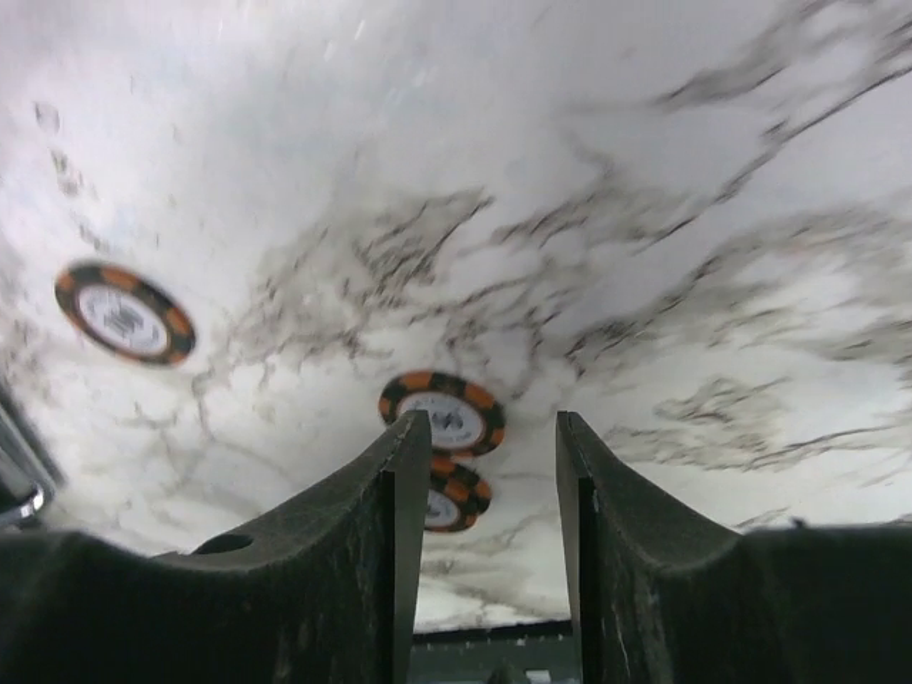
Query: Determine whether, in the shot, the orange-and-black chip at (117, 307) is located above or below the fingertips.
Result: Above.
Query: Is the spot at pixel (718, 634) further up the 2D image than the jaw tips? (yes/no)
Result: No.
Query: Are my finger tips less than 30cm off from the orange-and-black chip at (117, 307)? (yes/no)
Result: Yes.
